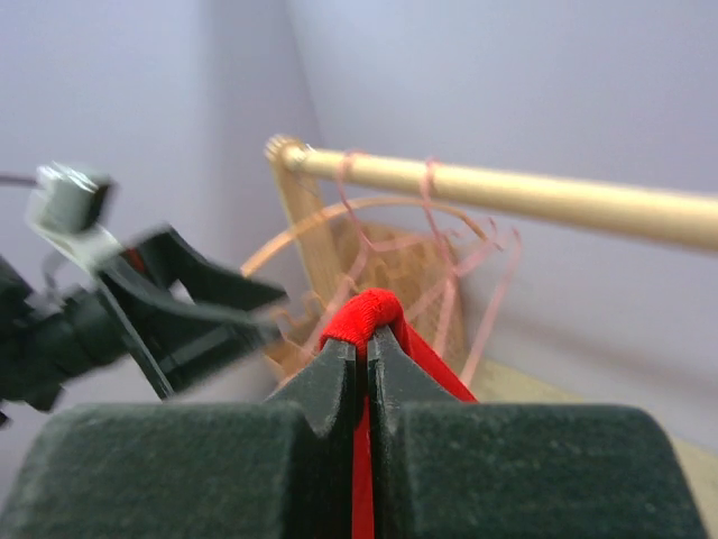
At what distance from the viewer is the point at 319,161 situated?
46.2 cm

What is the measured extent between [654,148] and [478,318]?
0.473 m

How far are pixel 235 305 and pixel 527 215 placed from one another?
252 millimetres

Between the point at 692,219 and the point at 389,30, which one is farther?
the point at 389,30

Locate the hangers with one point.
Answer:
(450,288)

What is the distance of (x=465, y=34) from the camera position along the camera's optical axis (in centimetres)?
60.9

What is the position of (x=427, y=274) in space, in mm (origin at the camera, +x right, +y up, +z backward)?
(115, 2, -831)

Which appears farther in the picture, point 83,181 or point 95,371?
point 95,371

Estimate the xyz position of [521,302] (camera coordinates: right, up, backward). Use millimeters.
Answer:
(286, -50, -814)

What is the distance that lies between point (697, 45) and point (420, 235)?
0.533m

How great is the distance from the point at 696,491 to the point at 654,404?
129 millimetres

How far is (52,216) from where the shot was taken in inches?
11.06

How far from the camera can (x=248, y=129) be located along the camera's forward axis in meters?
0.846

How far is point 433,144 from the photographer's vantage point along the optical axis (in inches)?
29.62

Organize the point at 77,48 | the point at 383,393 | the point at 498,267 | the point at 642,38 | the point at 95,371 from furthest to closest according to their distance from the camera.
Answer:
1. the point at 498,267
2. the point at 77,48
3. the point at 642,38
4. the point at 95,371
5. the point at 383,393

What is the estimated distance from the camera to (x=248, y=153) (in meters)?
0.860

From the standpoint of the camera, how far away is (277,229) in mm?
957

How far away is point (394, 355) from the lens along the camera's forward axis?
0.339 feet
